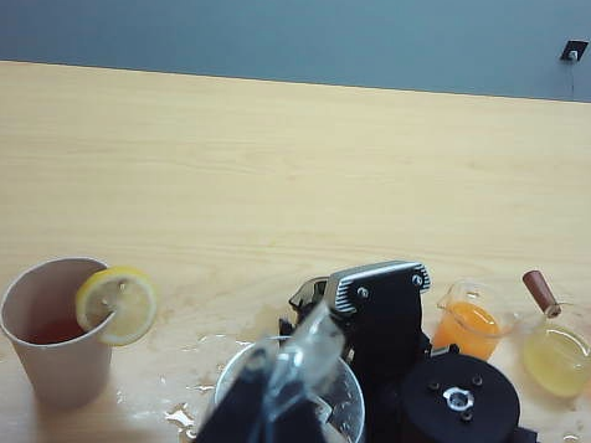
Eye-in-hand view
Are my fingertips within 5.8 in of the tan paper cup @ (68, 369)?
[A] Yes
[B] No
-> B
How far must you still advance to be level with the lemon slice @ (121, 290)?
[A] 9 in
[B] 6 in
-> A
How far sideways must you move the gripper to be aligned with the lemon slice @ (121, 290)?
[A] right 5 in
[B] left 5 in
-> B
